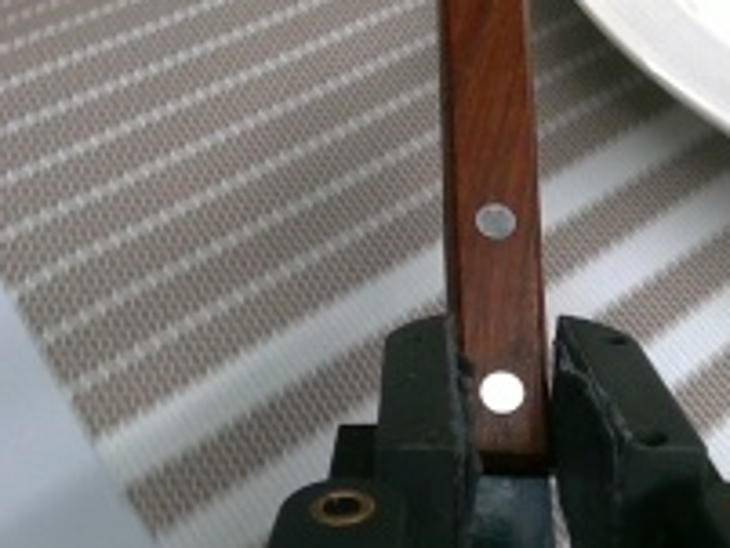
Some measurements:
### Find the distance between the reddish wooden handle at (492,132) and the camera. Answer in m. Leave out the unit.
0.107

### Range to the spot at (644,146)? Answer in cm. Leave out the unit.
19.2

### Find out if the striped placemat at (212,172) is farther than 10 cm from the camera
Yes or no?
yes

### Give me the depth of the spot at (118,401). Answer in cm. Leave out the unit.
15.7

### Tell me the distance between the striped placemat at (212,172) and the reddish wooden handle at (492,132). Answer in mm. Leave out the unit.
92

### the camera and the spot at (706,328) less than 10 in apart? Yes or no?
yes

